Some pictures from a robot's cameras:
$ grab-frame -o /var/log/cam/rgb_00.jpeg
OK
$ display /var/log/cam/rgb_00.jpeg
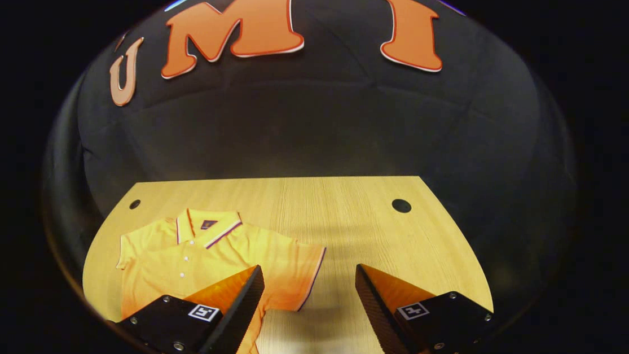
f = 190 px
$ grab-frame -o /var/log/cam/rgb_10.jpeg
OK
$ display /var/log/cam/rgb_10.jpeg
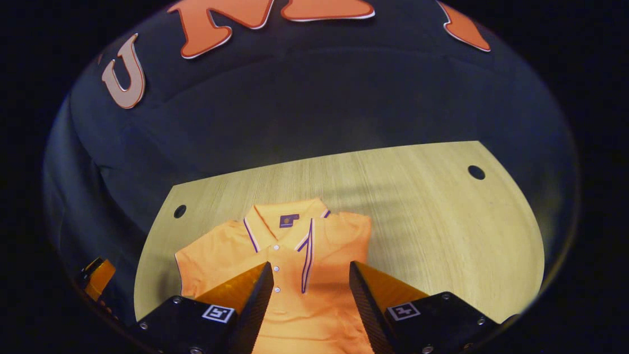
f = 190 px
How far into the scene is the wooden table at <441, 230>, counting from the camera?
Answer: 263 mm
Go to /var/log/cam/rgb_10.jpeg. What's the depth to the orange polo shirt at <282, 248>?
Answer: 283 mm
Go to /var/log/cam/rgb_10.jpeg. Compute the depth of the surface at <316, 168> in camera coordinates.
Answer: 439 mm
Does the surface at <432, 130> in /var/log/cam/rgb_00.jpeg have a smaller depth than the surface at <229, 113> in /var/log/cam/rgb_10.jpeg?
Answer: no
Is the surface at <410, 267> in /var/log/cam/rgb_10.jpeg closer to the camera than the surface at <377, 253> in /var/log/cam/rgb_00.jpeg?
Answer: yes
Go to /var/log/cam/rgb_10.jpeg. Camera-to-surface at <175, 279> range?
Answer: 260 mm
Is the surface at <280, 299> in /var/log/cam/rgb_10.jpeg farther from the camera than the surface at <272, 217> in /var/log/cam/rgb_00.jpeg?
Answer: no
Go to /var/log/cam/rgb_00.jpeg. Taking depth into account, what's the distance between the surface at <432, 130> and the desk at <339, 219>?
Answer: 356 mm
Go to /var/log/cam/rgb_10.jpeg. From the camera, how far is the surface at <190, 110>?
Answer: 313 mm
